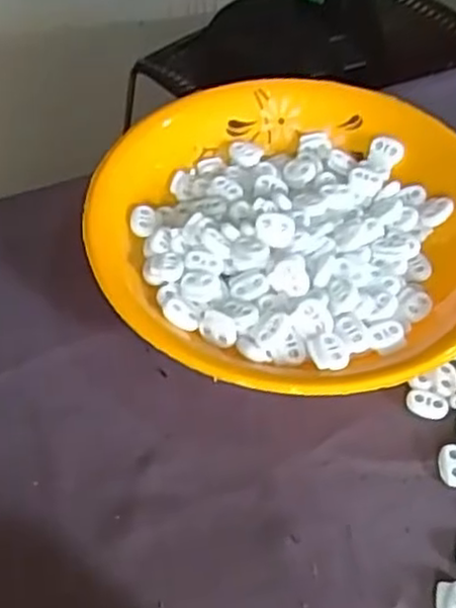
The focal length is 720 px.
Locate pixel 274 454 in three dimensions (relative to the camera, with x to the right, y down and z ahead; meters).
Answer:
(0.024, 0.079, 0.369)

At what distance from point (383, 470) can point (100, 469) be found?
0.478 ft

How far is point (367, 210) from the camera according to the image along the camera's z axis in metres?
0.46

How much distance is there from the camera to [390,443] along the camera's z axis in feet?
1.24

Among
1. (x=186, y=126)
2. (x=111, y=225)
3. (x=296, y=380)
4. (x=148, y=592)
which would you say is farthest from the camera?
(x=186, y=126)

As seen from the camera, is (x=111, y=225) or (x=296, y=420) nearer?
(x=296, y=420)

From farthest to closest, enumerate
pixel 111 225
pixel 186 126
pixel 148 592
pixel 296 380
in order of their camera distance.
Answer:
1. pixel 186 126
2. pixel 111 225
3. pixel 296 380
4. pixel 148 592

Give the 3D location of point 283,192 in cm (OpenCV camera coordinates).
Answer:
(3.4, -6.6, 46.0)

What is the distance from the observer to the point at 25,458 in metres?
0.36

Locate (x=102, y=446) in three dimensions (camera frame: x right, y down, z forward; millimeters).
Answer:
(-66, 75, 370)

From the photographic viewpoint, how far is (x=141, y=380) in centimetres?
40.0

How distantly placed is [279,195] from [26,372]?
185 mm

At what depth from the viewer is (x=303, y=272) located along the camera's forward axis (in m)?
0.41

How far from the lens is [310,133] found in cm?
51.0

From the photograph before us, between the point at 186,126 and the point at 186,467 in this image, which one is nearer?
the point at 186,467

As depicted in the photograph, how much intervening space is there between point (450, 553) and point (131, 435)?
170mm

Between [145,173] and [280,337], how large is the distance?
151 millimetres

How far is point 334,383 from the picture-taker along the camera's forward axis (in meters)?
0.36

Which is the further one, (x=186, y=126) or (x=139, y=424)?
(x=186, y=126)

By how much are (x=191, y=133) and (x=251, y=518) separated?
10.33 inches

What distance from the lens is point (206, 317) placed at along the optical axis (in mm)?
390

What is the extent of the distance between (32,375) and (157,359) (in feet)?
0.23

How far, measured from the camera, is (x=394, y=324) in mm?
393
